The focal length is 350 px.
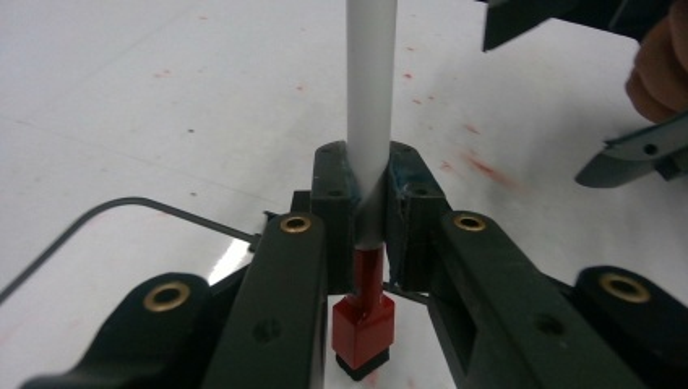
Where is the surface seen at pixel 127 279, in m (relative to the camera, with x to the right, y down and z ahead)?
(-0.078, 0.030, 0.125)

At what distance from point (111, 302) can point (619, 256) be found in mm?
209

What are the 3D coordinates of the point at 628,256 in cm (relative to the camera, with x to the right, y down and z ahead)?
(13.0, 2.8, 15.9)

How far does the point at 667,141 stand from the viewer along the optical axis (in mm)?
93

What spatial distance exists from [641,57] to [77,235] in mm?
262

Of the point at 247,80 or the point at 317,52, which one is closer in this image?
the point at 247,80

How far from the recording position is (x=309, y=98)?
208 mm

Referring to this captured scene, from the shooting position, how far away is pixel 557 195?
0.179m

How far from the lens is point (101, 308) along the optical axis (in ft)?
0.387

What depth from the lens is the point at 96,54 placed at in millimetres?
214

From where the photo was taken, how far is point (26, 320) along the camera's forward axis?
11.3 centimetres

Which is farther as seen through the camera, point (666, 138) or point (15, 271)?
point (15, 271)

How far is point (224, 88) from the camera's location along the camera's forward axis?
0.205 m

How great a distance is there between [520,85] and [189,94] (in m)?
0.215

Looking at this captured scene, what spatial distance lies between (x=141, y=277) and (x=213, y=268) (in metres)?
0.025

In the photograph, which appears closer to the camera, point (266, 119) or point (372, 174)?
point (372, 174)

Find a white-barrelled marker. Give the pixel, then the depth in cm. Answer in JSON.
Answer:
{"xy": [370, 98], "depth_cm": 7.2}

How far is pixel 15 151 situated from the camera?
0.524 feet
